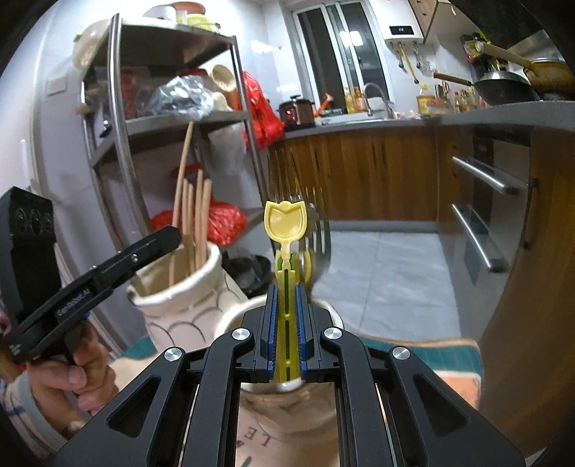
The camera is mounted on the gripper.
Q1. Depth of the point at (350, 245) from the viewer? A rough figure will do. Use a full sentence.
A1. The point at (350, 245) has a depth from the camera of 147 centimeters.

Q2. Is it more than 18 centimeters from the camera to the point at (304, 392)? (yes/no)
A2. No.

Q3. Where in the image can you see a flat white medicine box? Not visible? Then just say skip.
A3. skip

Q4. Locate any scale-patterned holder with one point. Not visible? Then just say skip.
A4. (180, 309)

